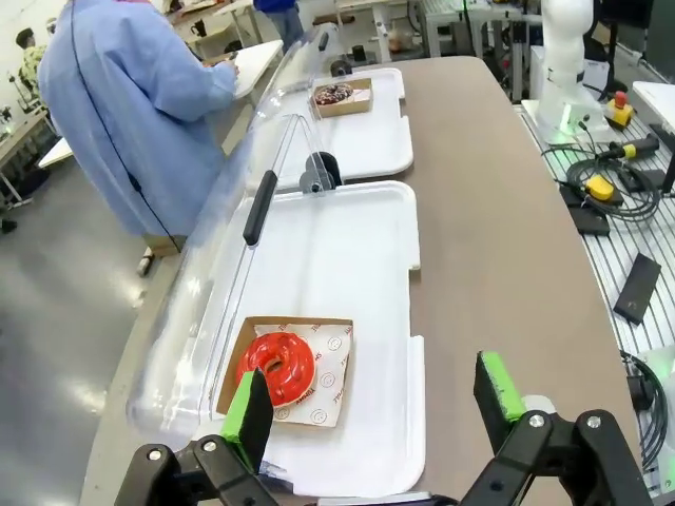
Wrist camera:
1. From where the camera is, is the point at x=198, y=345 the more distant one compared to the red-glazed donut at x=278, y=366? Write 1 for yes and 0 for no.
0
2. Find the distance between the point at x=391, y=169 and the camera. Roughly is fine.
The point at x=391, y=169 has a depth from the camera of 24 in.
3. Next: depth of the point at x=343, y=182 minus depth of the point at x=333, y=285. Roughly is fine.
With the point at x=333, y=285 set to zero depth, the point at x=343, y=182 sits at 5 in.
4. Let me know whether the point at x=27, y=170 is farther from the camera than 370 in. Write 1 for yes and 0 for no.
0
